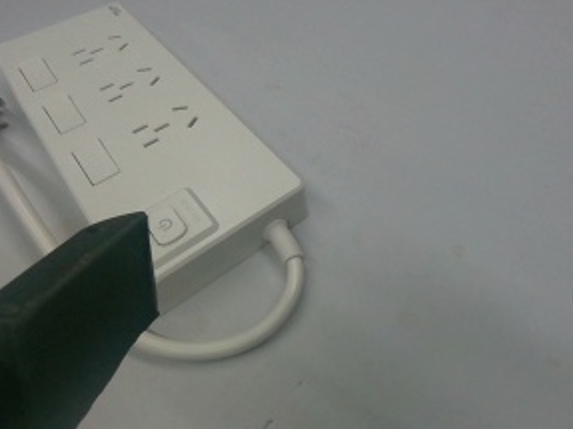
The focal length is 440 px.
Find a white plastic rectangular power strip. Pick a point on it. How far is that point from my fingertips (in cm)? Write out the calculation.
Where the fingertips would meet: at (357, 224), depth ≈ 11.2 cm
White plastic rectangular power strip: at (150, 146), depth ≈ 21.1 cm
Ahead = object depth - fingertip depth = 21.1 - 11.2 = 9.9 cm
Right of the fingertips ≈ -9.3 cm
Down from the fingertips ≈ -3.2 cm
Straight-line distance = sqrt(ahead^2 + right^2 + down^2) = sqrt(9.9^2 + (-9.3)^2 + (-3.2)^2) = 14.0 cm
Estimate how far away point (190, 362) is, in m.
0.173
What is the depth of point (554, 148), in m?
0.239
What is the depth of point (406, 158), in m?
0.236
